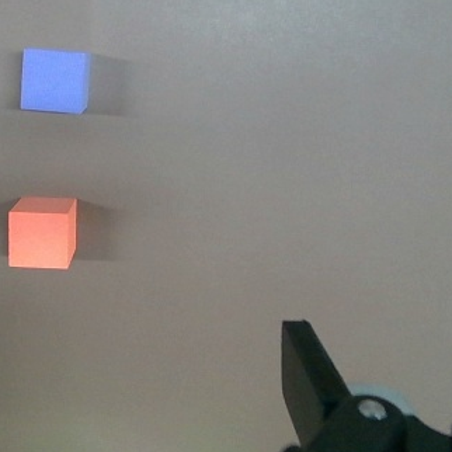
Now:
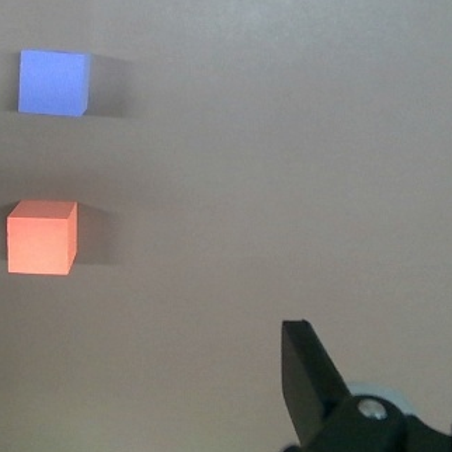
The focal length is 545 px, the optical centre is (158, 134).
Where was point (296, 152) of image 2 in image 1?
[291, 149]
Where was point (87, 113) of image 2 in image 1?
[87, 111]
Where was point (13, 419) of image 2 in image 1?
[12, 415]
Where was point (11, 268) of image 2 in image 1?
[12, 263]
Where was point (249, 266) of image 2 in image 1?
[245, 261]
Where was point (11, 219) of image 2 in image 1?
[13, 214]
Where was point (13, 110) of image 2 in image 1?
[15, 107]
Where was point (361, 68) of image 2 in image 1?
[353, 67]
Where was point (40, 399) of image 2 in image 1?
[39, 395]
